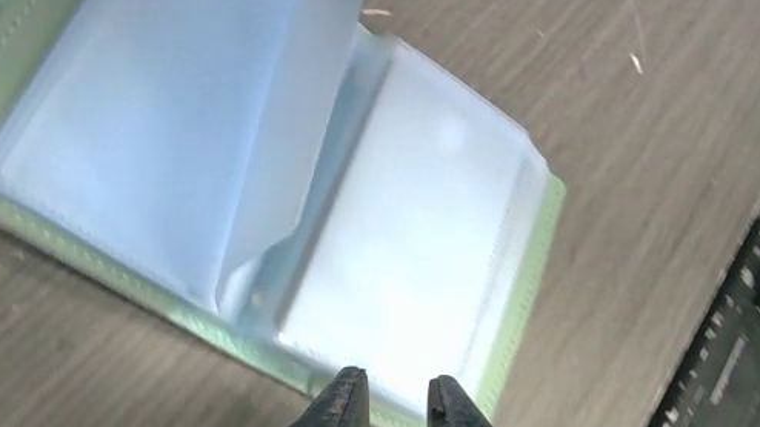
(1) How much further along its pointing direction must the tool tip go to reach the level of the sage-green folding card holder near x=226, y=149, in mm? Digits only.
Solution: 51
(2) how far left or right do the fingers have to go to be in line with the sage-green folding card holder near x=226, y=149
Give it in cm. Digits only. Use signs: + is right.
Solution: -4.1
